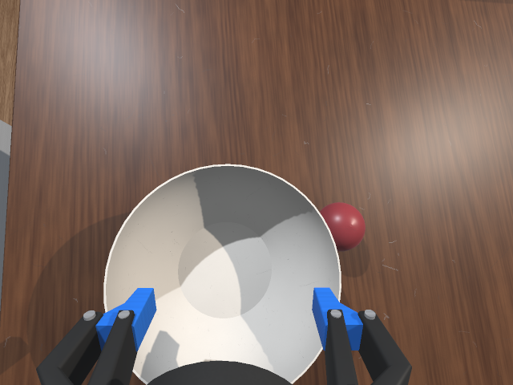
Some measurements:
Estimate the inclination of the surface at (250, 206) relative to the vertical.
43 degrees

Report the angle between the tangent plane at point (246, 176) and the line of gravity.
16 degrees

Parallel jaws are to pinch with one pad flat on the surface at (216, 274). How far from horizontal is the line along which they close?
90 degrees

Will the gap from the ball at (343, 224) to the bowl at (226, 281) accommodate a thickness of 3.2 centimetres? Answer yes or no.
no

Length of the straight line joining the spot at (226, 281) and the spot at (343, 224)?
10.9 centimetres

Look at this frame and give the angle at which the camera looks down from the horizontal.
77 degrees

